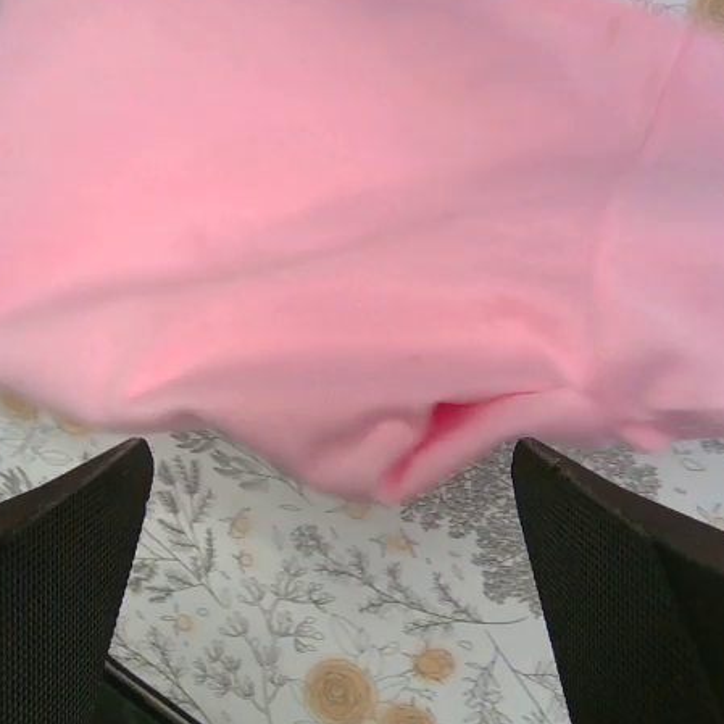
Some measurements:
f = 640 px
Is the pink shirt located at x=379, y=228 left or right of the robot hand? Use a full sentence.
To bring the tool in line with the pink shirt, nudge it right.
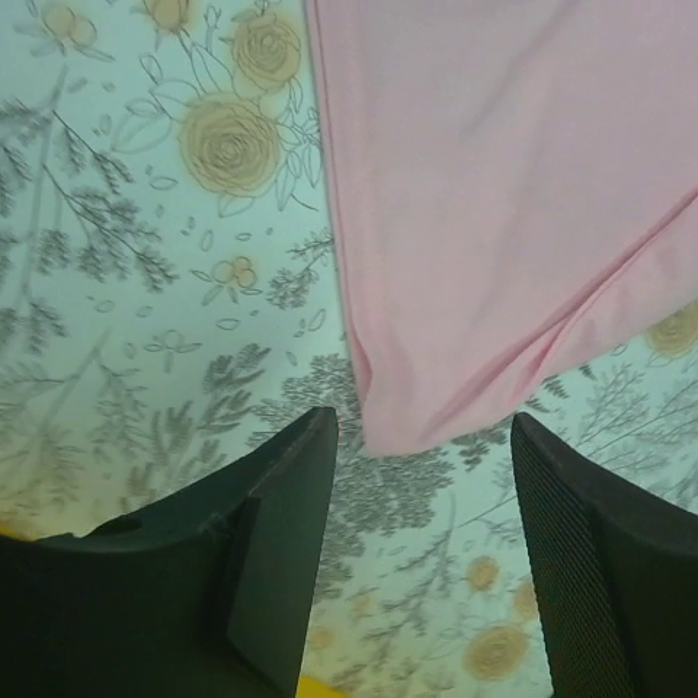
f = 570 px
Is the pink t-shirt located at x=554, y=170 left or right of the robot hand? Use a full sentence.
To bring the tool in line with the pink t-shirt, nudge it right.
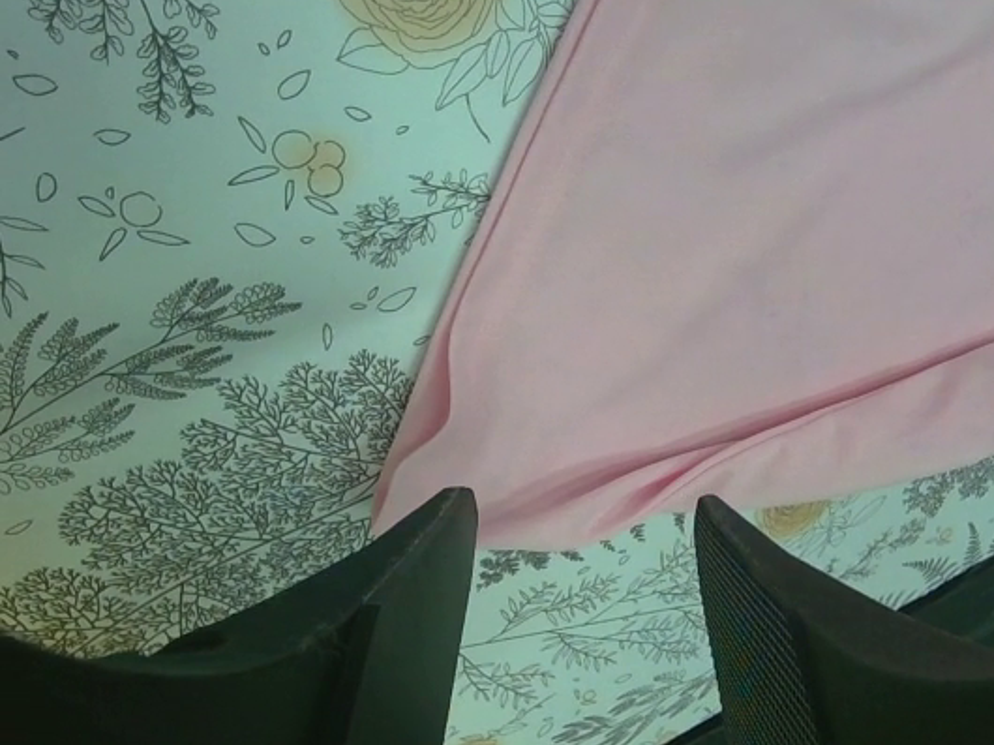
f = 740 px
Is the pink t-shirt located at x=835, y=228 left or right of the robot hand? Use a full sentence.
To bring the tool in line with the pink t-shirt, nudge it right.
